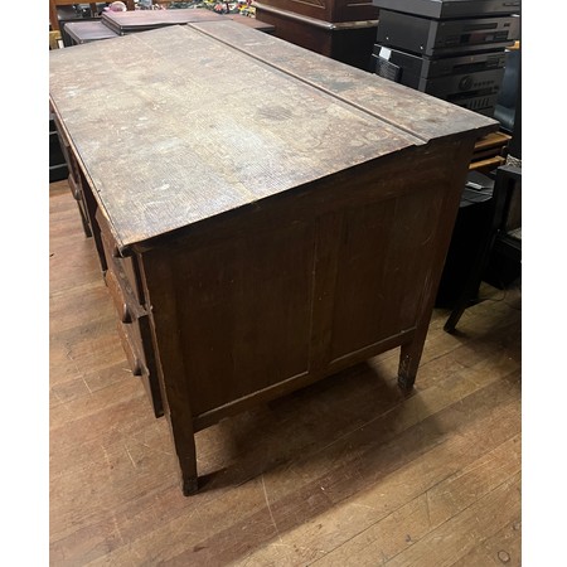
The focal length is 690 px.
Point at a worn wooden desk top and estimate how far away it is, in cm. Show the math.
Position in the image: (227, 120)
Endpoints: (64, 124), (492, 120)
Size in pixels = √((492 - 64)² + (124 - 120)²) = 428 px
Actual size ≈ 103.5 cm
Distance = focal length × actual size / size in pixels = 690 × 103.5 / 428 = 166.9 cm
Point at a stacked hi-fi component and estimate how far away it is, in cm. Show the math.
Position in the image: (446, 34)
Endpoints: (373, 3), (504, 58)
Size in pixels = √((504 - 373)² + (58 - 3)²) = 142 px
Actual size ≈ 44.5 cm
Distance = focal length × actual size / size in pixels = 690 × 44.5 / 142 = 216.2 cm
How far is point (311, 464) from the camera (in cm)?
185.1
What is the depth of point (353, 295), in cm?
172.0
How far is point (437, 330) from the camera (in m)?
2.296
